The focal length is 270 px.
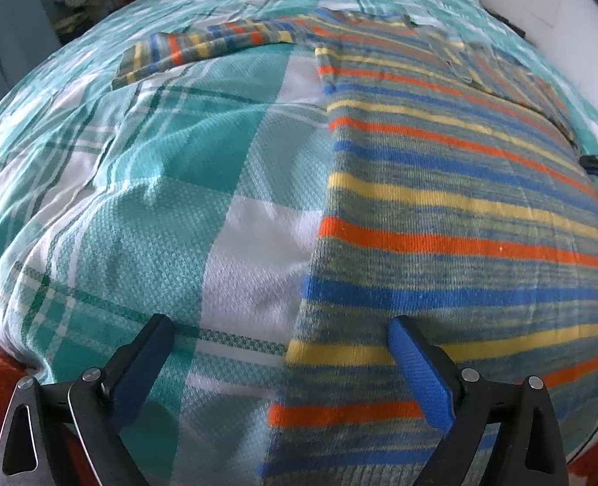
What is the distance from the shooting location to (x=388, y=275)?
0.115m

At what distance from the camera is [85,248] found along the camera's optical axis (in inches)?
4.12

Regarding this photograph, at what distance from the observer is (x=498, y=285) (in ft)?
0.362

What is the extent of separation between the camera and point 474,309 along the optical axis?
0.351 feet

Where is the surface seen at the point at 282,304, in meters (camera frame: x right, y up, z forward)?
(-0.006, -0.025, 0.107)

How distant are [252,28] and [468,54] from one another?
0.292 m

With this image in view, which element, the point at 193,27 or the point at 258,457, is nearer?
the point at 258,457

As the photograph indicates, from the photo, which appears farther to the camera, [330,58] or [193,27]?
[193,27]

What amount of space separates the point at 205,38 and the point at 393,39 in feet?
0.729

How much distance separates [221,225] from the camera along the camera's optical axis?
124 mm

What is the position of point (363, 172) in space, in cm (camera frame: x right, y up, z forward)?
(3.5, 3.7, 13.8)

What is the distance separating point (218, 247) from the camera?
11.8cm

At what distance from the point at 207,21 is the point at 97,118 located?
0.256m

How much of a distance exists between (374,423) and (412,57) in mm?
311

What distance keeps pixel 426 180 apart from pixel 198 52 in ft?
0.826

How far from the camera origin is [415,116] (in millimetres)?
165

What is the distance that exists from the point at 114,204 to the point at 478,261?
19.5cm

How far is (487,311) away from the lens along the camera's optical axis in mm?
106

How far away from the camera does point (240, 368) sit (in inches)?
3.81

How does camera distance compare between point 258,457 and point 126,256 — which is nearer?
point 258,457

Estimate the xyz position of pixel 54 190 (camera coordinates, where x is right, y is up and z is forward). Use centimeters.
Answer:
(-18.8, 4.2, 14.1)

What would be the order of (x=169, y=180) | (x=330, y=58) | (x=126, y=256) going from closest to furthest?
1. (x=126, y=256)
2. (x=169, y=180)
3. (x=330, y=58)

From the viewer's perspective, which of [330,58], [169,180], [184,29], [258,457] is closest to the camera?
[258,457]
